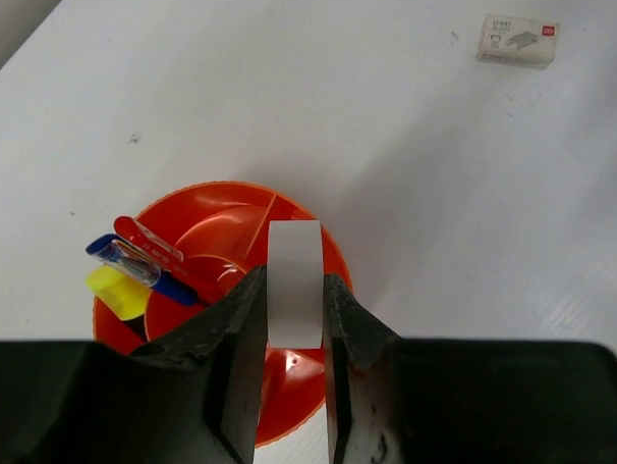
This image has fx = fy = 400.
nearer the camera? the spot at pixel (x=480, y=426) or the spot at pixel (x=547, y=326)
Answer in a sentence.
Of the spot at pixel (x=480, y=426) and the spot at pixel (x=547, y=326), the lower depth value goes to the spot at pixel (x=480, y=426).
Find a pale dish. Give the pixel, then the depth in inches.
There isn't a pale dish in this view.
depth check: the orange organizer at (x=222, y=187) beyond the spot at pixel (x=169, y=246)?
yep
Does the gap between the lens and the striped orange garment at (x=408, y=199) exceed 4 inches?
The camera can't see the striped orange garment from here.
